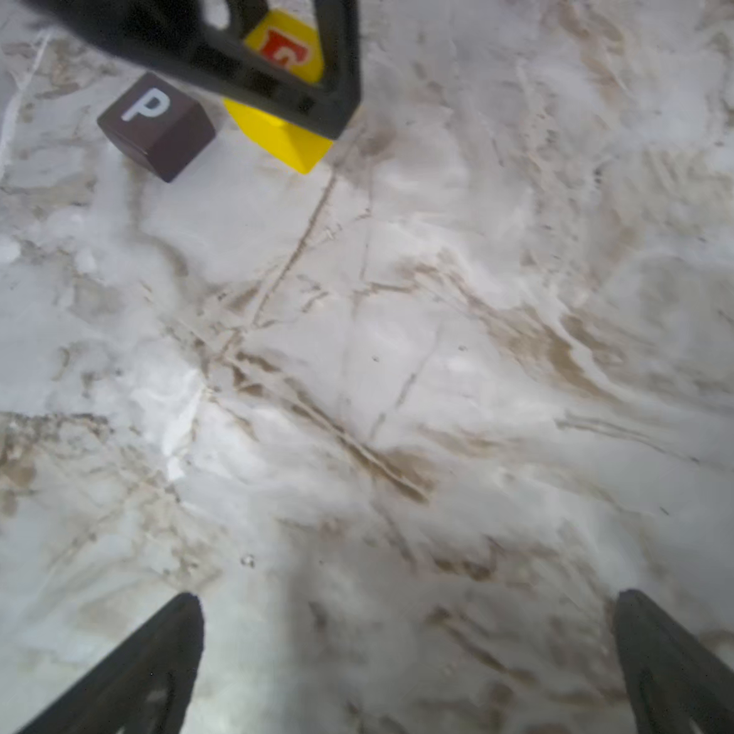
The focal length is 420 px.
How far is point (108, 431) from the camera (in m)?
0.141
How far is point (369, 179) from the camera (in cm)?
16.7
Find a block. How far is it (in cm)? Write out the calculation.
Location: (157, 123)
Endpoints: (128, 156), (187, 95)
Apparent size = sqrt((187 - 128)^2 + (156 - 95)^2) = 85 px
Real size ≈ 3.2 cm
Depth = focal length * real size / apparent size = 420 * 3.2 / 85 = 15.8 cm
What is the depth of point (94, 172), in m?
0.176
